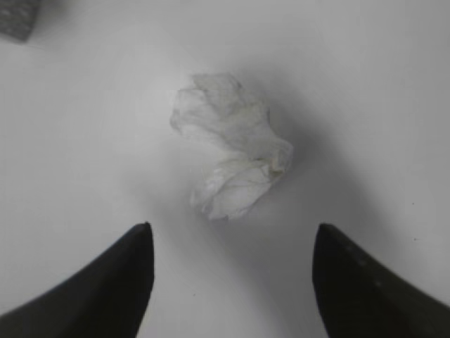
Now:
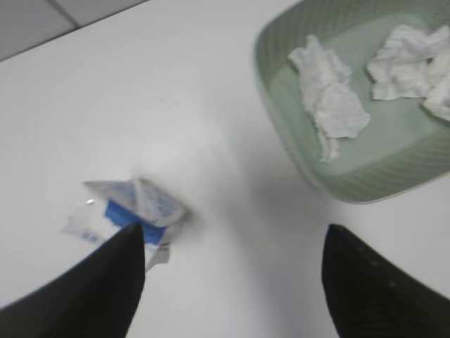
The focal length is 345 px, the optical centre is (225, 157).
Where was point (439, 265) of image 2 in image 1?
[438, 12]
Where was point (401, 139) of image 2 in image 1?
out of view
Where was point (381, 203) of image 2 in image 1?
out of view
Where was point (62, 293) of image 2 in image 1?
on the gripper
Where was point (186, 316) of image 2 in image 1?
[73, 121]
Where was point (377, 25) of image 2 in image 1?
out of view
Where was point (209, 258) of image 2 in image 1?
[95, 34]
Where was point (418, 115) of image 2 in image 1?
out of view
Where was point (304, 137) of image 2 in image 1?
out of view
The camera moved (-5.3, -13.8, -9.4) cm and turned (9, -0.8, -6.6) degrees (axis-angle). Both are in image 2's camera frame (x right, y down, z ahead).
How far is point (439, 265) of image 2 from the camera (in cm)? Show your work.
Same point in image 1: (438, 12)
Lens distortion: small
With the camera's turn undone = (438, 12) rotated by (-9, 0.8, 6.6) degrees = (446, 95)
Shift in y = 95 − 265 = -170 px
Pixels from centre = 95 − 157 = -62 px
Depth = (focal length × move down − pixels from centre × move ahead) ÷ shift = (345 × (-13.8) − (-62) × (-9.4)) ÷ (-170) = (-4761 − 582.8) ÷ (-170) = -5343.8 ÷ (-170) = 31.4 cm
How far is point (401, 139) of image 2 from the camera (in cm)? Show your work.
Same point in image 1: out of view, so can't triangulate
Estimated depth ≈ 31.9 cm
